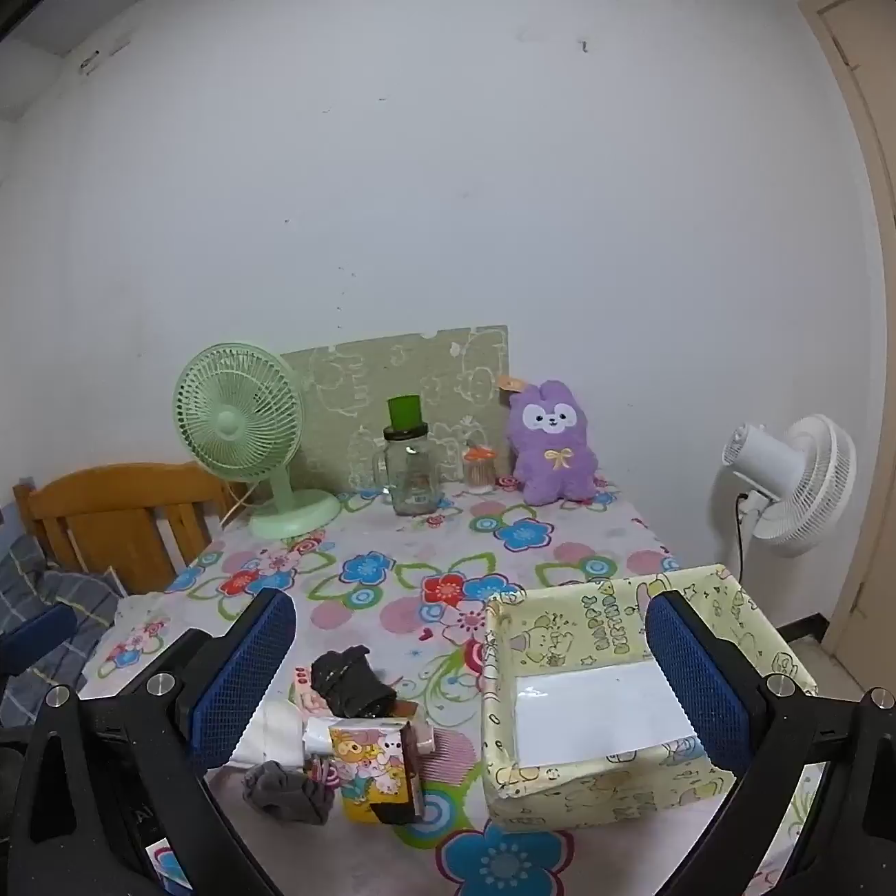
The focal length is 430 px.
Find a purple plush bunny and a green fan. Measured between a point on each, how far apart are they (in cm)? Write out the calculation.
Purple plush bunny: at (547, 424), depth ≈ 68.0 cm
Green fan: at (237, 396), depth ≈ 52.7 cm
Gap across the image ≈ 45.3 cm
Depth gap = 68.0 - 52.7 = 15.3 cm
Distance = sqrt(gap across the image^2 + depth gap^2) = sqrt(45.3^2 + 15.3^2) = 47.8 cm
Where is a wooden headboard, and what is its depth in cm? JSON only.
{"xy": [171, 489], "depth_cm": 76.8}
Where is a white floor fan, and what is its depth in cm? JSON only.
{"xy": [800, 477], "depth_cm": 60.7}
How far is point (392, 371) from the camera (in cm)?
74.8
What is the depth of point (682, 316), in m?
0.72
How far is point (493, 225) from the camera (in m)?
0.66
